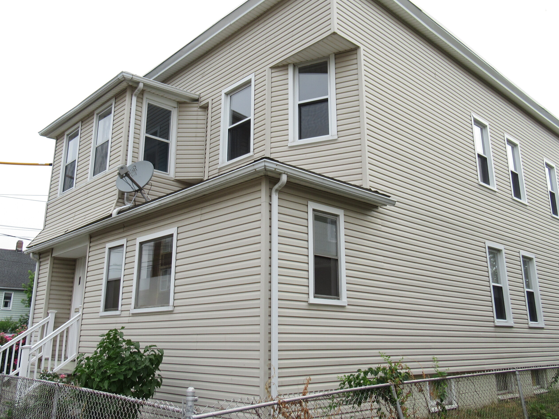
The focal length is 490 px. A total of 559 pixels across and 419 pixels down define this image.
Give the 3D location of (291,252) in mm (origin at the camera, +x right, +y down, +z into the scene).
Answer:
(173, 621, 7101)

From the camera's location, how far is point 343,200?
8.07 metres

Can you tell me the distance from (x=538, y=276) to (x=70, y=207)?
1239 cm

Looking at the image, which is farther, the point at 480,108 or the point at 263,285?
the point at 480,108

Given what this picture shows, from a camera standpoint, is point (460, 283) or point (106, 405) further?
point (460, 283)

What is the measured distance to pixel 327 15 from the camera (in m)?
9.26

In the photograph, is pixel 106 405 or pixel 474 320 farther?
pixel 474 320

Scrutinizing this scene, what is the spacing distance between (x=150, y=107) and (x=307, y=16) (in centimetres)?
432

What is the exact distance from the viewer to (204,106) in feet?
39.1

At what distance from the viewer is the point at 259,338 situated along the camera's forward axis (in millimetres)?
6449

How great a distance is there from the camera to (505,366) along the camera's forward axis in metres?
11.0

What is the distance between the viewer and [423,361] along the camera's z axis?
886cm

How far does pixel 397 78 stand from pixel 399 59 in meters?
0.52

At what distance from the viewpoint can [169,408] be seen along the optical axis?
4.01m

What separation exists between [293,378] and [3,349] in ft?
21.2

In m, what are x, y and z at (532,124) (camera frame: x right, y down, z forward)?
(8.04, -2.71, 15.26)

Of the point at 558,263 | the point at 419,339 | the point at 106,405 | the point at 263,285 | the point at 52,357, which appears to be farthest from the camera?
the point at 558,263

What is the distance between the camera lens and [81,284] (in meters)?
12.4

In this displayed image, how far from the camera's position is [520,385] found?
744 centimetres

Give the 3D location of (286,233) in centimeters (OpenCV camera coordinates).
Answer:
(10, 35, 708)

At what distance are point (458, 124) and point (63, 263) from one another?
10682 mm

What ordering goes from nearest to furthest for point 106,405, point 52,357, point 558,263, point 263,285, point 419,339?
1. point 106,405
2. point 263,285
3. point 419,339
4. point 52,357
5. point 558,263

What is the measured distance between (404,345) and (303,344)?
2547 mm
